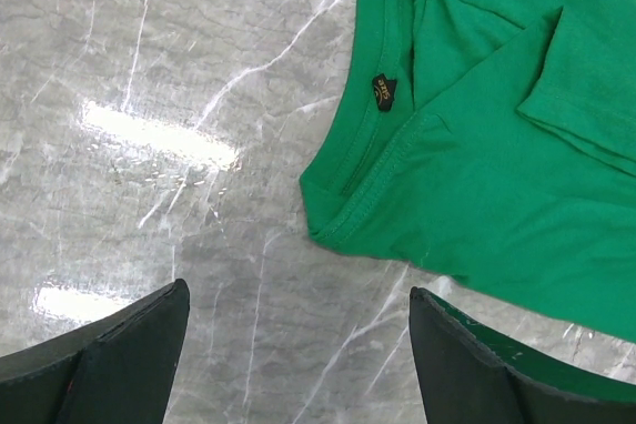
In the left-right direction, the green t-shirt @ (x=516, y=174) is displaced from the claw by 124 mm to the right.
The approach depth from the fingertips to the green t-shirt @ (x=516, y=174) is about 114 mm.
